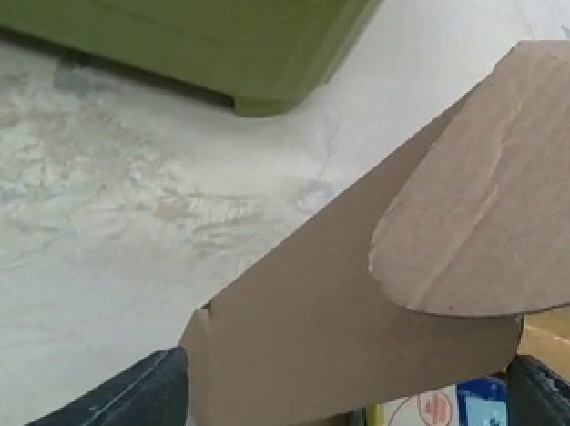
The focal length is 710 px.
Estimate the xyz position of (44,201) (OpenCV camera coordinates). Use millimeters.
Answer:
(-113, -5, 358)

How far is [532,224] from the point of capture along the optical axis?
0.352ft

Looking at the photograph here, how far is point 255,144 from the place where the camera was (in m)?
0.421

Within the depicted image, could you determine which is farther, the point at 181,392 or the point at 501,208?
the point at 181,392

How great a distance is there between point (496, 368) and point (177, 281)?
24.2cm

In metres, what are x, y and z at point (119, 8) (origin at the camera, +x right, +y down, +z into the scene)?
(-0.078, -0.098, 0.360)

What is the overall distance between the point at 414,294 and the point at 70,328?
0.798 feet

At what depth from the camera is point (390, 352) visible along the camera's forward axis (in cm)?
16.2

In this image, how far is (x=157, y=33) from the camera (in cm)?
37.2

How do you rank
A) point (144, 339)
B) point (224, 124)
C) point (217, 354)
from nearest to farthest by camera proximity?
point (217, 354), point (144, 339), point (224, 124)

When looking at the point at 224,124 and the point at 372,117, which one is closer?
the point at 224,124

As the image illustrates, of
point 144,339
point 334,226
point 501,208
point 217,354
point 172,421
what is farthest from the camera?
point 144,339

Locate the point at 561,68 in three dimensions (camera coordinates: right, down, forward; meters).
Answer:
(0.047, -0.024, 0.116)

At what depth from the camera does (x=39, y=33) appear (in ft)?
1.259

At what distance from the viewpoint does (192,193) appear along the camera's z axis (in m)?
0.388

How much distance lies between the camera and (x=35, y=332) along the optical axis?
0.321 metres

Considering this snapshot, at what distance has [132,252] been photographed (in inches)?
14.05

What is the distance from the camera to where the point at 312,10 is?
0.350 metres

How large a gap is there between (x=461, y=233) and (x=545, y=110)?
0.025 m

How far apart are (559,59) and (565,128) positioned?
0.014 meters

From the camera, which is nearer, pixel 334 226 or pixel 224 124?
pixel 334 226

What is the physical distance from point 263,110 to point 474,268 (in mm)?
325

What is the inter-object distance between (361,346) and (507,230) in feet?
0.237
